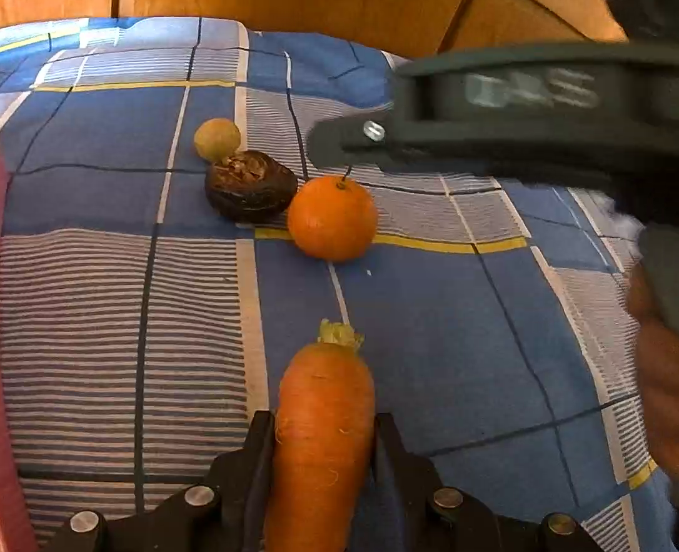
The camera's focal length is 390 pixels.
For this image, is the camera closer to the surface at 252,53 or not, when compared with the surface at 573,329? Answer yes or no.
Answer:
No.
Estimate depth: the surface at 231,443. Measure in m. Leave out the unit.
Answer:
0.109
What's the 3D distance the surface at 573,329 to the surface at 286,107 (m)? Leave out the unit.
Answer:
0.238
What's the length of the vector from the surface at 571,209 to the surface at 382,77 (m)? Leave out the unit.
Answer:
0.214
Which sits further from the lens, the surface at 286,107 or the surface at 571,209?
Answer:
surface at 571,209
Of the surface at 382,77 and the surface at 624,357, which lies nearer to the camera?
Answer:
surface at 624,357
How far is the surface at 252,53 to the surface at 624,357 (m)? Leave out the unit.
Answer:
0.362
